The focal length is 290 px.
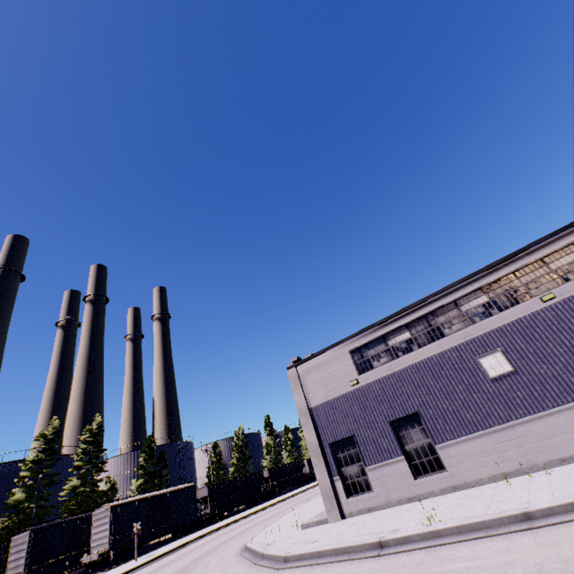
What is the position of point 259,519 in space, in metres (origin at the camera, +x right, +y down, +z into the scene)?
(-2.57, 21.87, 26.97)

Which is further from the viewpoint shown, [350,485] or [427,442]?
[350,485]

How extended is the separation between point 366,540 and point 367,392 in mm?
6503

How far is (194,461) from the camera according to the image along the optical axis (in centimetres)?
5869

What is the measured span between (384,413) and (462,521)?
610 centimetres

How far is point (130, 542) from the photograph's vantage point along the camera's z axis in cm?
2864

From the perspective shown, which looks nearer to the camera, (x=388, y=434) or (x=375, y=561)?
(x=375, y=561)

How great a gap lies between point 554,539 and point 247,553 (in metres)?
13.9

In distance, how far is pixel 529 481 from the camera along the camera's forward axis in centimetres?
1000

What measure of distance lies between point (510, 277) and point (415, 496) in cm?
1074

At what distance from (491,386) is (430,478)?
4.80 metres

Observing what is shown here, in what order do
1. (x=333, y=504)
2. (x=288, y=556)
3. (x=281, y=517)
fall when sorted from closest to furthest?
(x=288, y=556) < (x=333, y=504) < (x=281, y=517)

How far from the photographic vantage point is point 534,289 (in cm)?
1269

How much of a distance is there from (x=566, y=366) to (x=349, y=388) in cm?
908

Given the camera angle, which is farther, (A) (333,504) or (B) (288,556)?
(A) (333,504)

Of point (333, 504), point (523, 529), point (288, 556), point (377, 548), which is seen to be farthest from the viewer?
point (333, 504)

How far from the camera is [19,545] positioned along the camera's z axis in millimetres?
26234

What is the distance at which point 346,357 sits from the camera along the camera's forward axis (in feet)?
53.5

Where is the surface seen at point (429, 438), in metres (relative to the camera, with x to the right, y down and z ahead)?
(6.49, 6.89, 13.09)

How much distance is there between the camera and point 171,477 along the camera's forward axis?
170ft

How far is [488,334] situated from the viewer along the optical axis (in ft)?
42.6

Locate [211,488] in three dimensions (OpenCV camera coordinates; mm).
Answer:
(-10265, 27273, 38875)

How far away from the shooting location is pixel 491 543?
7117 mm
